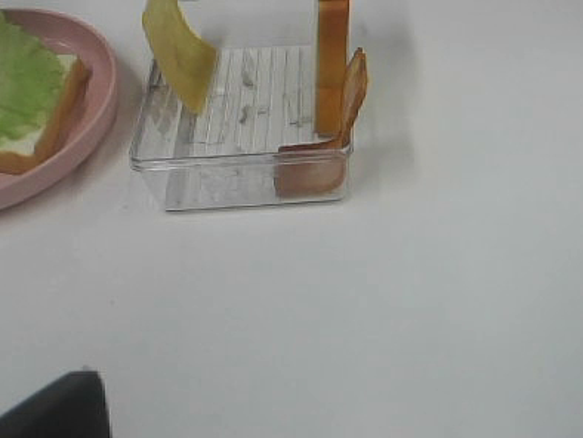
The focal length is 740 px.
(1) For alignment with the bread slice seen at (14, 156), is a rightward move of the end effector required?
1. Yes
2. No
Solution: 2
